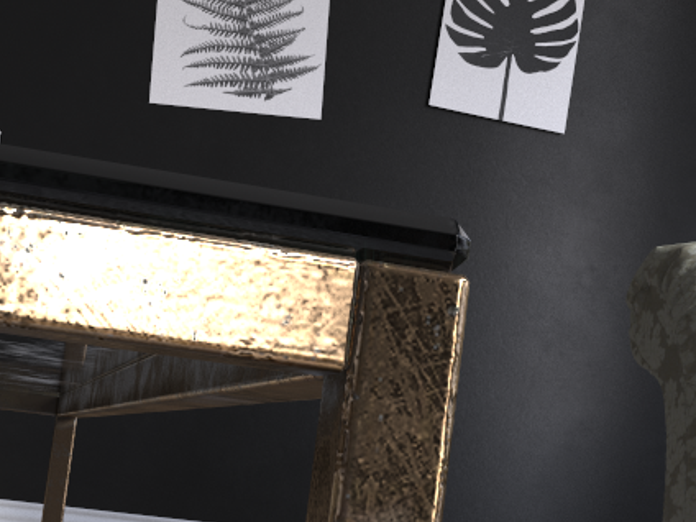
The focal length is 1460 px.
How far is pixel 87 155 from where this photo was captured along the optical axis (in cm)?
382

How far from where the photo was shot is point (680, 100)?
424cm

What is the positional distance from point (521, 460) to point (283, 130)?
112cm

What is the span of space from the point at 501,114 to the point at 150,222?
385 cm

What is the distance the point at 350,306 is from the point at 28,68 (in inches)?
143

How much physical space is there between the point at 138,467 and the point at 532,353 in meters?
1.13

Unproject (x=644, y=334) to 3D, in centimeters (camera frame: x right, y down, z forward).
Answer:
(48, 12, 238)

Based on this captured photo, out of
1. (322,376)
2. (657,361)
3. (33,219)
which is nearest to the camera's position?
(33,219)

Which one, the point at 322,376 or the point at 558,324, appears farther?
the point at 558,324

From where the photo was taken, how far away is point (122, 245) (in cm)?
29

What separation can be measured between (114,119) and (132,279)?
362 centimetres

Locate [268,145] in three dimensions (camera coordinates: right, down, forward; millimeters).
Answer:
(-214, -309, 3935)

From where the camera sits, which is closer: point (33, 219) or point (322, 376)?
point (33, 219)

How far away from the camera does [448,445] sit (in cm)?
30

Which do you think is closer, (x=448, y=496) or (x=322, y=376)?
(x=322, y=376)

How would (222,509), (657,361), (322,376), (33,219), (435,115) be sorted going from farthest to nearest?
(435,115), (222,509), (657,361), (322,376), (33,219)

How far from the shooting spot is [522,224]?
4.08m

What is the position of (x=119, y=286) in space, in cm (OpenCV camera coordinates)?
(-4, 1, 28)

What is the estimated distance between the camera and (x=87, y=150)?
3.82 meters

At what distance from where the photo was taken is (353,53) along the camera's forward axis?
4.02 metres

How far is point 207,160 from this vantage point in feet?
12.8

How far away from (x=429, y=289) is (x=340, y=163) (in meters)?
3.69

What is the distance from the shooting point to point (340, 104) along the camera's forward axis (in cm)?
400
